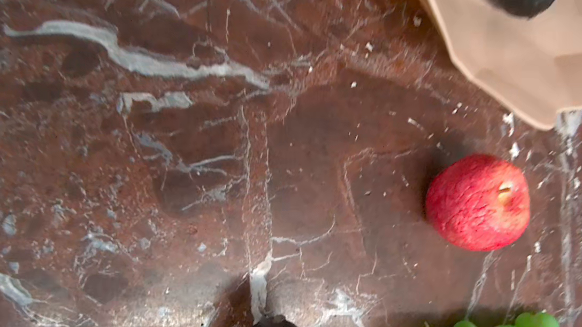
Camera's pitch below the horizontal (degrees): 70
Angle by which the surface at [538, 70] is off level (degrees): 39
